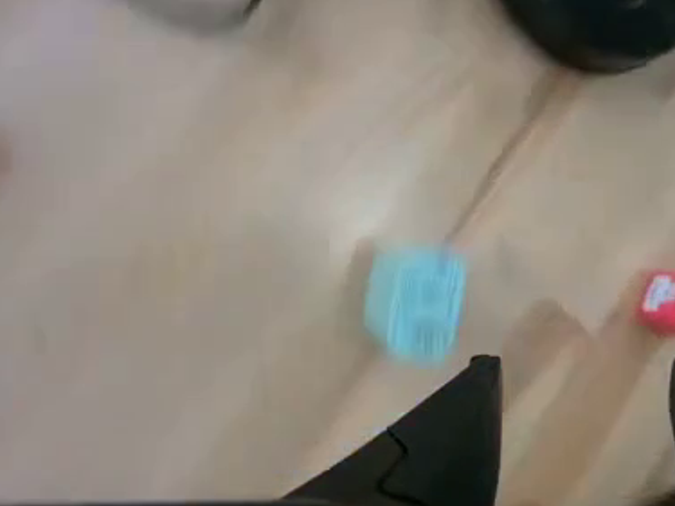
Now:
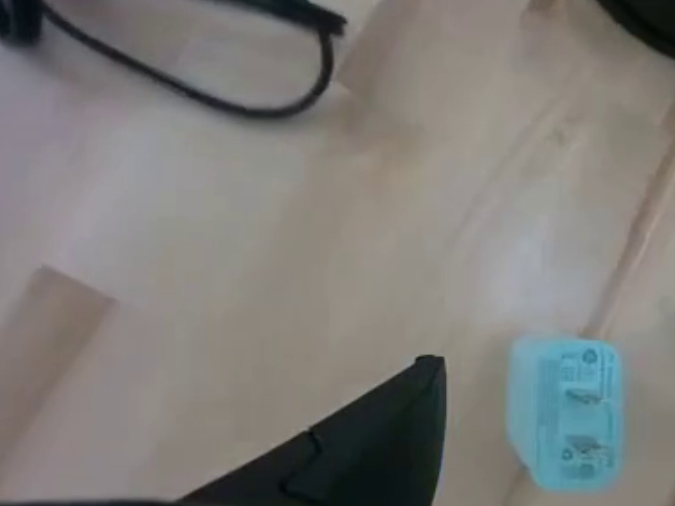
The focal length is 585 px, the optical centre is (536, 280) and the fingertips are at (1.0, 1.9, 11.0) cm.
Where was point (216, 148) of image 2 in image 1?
[143, 39]
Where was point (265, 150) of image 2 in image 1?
[188, 52]
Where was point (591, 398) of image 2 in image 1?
[438, 303]
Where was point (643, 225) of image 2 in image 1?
[494, 176]
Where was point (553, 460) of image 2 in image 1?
[405, 340]
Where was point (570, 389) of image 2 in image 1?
[424, 294]
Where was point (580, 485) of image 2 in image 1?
[422, 360]
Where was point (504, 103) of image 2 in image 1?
[404, 56]
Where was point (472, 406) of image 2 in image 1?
[338, 290]
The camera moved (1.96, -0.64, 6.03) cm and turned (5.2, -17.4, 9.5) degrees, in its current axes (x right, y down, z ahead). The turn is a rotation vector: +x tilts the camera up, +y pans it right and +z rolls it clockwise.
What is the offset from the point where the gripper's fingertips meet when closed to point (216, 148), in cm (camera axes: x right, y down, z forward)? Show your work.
In image 1: (143, 39)
Lens distortion: small
Without the rotation = (143, 39) rotated by (-5.2, 17.4, -9.5) degrees = (345, 171)
Disparity in x = 345 - 216 = 129 px
Pixels from centre = 345 - 536 = -191 px
Depth = (focal length * move right - pixels from centre * move ahead) / disparity = (585 * 1.96 - (-191) * 6.03) / 129 = (1146.6 - (-1151.73)) / 129 = 2298.33 / 129 = 17.8 cm
Right of the camera = (x - centre x) * depth / focal length = (216 - 536) * 17.8 / 585 = -9.7 cm
Down from the camera = (y - centre y) * depth / focal length = (148 - 280) * 17.8 / 585 = -4.0 cm
Offset = (right, down, depth) - fingertips = (-9.7, -4.0, 17.8) - (1.0, 1.9, 11.0) = (-10.7, -5.9, 6.8) cm
Would closing now pinch that exact spot? no
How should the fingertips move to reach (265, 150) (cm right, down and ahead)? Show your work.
In image 1: (188, 52)
Lens distortion: small
Without the rotation = (188, 52) rotated by (-5.2, 17.4, -9.5) degrees = (379, 173)
Disparity in x = 379 - 265 = 114 px
Pixels from centre = 379 - 536 = -157 px
Depth = (focal length * move right - pixels from centre * move ahead) / disparity = (585 * 1.96 - (-157) * 6.03) / 114 = (1146.6 - (-946.71)) / 114 = 2093.31 / 114 = 18.4 cm
Right of the camera = (x - centre x) * depth / focal length = (265 - 536) * 18.4 / 585 = -8.5 cm
Down from the camera = (y - centre y) * depth / focal length = (150 - 280) * 18.4 / 585 = -4.1 cm
Offset = (right, down, depth) - fingertips = (-8.5, -4.1, 18.4) - (1.0, 1.9, 11.0) = (-9.5, -6.0, 7.4) cm
Would closing now pinch that exact spot? no
